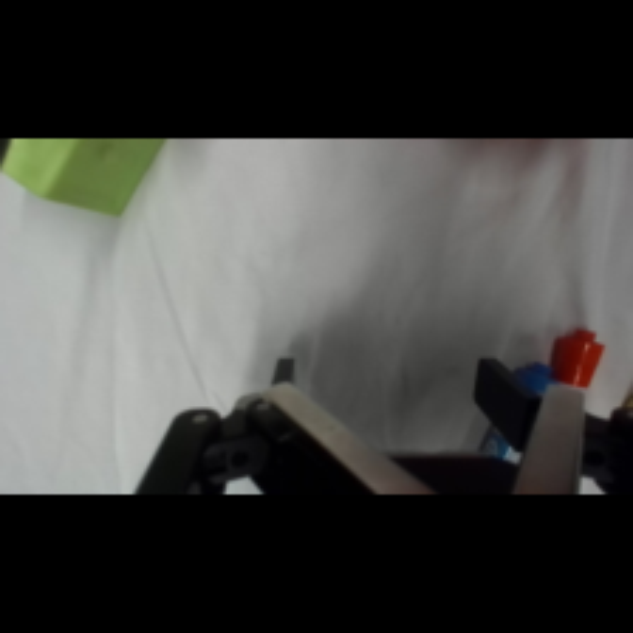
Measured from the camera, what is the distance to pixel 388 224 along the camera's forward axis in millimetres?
179

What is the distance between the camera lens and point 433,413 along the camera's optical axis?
0.192 meters

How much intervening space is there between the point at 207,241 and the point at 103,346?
8.5 centimetres

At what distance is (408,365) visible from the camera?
0.189 m

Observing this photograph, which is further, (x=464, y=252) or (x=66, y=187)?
(x=464, y=252)

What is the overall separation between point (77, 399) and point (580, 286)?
285mm

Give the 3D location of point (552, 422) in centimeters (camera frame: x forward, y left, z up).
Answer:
(9.3, -6.4, -2.8)

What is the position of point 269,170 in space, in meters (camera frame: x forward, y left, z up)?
(0.176, 0.025, 0.078)

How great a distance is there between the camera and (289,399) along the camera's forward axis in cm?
10.4

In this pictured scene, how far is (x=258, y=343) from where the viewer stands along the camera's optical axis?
0.623 ft

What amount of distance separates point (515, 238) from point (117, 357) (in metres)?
0.226

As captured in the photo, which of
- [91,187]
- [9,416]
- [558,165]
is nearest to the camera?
[91,187]

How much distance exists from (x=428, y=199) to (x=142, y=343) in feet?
0.568

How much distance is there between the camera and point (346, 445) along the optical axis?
8.4 centimetres

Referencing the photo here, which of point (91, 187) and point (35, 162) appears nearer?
point (35, 162)

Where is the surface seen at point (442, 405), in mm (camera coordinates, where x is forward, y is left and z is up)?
(192, -70, -48)

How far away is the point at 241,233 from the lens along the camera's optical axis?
182mm

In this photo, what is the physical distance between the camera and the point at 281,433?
0.097 meters

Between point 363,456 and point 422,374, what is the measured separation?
12.0cm

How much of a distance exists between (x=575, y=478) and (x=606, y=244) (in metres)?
0.160

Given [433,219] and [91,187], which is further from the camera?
[433,219]

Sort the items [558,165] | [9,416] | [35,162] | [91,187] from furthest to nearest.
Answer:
[9,416], [558,165], [91,187], [35,162]

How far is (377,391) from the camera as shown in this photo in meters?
0.192
